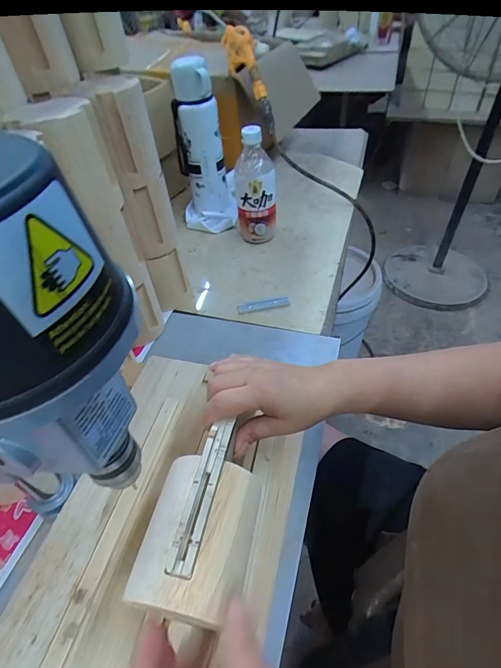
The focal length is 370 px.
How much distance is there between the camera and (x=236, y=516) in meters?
0.276

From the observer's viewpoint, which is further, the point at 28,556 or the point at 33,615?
the point at 28,556

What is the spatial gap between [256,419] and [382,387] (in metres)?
0.113

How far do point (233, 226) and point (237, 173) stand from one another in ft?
0.398

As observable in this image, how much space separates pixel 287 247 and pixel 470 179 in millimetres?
1083

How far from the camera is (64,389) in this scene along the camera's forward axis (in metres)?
0.125

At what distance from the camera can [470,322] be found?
4.718ft

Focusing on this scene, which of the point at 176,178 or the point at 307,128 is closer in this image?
the point at 176,178

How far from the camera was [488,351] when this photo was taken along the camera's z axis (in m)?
0.339

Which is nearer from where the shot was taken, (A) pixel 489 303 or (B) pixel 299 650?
(B) pixel 299 650

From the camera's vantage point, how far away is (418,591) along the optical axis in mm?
209

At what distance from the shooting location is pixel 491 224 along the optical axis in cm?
193.9

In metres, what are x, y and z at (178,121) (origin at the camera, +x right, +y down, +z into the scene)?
(-0.123, -0.362, 0.637)

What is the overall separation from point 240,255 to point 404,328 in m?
1.039

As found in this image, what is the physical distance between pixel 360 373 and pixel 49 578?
1.042ft

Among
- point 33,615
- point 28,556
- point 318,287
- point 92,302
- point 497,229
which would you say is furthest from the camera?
point 497,229

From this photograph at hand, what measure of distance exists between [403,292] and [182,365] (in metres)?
1.293

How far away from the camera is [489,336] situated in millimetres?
1412

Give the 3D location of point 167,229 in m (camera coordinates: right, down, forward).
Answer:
(-0.113, -0.142, 0.506)

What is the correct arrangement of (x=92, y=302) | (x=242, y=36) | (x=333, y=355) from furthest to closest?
(x=242, y=36), (x=333, y=355), (x=92, y=302)

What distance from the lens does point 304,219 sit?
717 mm

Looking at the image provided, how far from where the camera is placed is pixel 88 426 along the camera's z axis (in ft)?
0.582

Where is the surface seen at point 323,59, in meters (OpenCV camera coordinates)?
(0.330, -1.238, 1.686)
